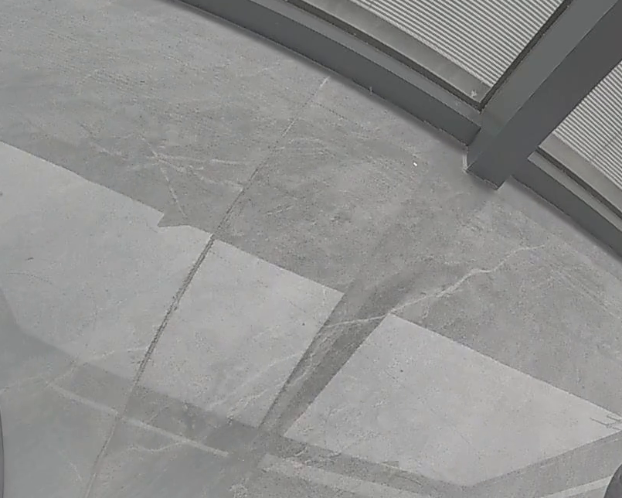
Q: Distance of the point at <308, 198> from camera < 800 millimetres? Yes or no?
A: Yes
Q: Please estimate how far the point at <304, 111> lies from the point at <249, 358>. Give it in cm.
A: 35.5 centimetres
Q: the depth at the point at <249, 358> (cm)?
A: Looks like 29.5 centimetres.
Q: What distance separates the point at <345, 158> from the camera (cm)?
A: Close to 49.7 centimetres.
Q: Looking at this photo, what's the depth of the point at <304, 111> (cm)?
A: Around 53.4 centimetres.
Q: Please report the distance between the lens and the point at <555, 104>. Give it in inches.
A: It's roughly 19.5 inches from the lens.
